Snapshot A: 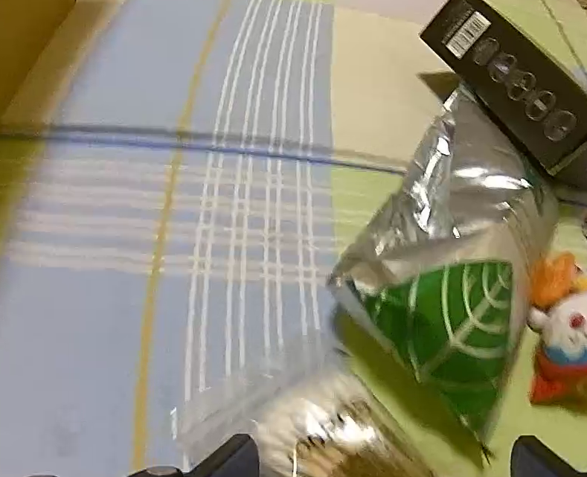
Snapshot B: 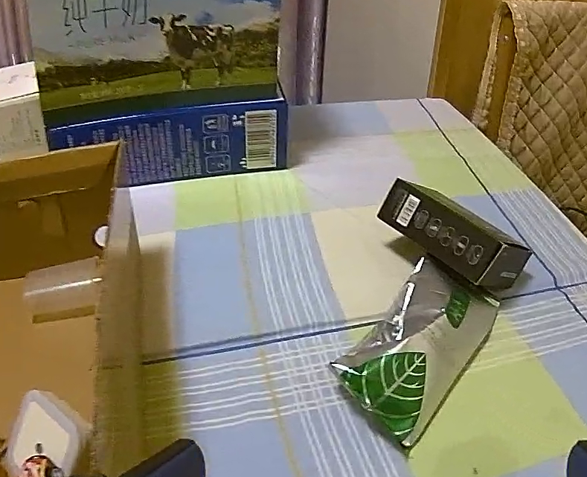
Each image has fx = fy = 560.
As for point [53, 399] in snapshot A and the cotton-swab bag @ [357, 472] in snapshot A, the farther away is point [53, 399] in snapshot A.
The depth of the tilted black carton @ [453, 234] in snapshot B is 46.6 centimeters.
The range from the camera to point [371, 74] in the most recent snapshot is 118.0 centimeters.
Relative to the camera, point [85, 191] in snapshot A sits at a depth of 23.7 centimeters.
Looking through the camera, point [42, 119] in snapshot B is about 58.3 centimeters away.
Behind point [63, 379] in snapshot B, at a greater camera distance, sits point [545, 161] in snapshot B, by 44.9 centimeters.
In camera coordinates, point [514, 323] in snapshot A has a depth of 19.7 centimeters.
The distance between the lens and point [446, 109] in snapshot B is 84.3 centimeters.
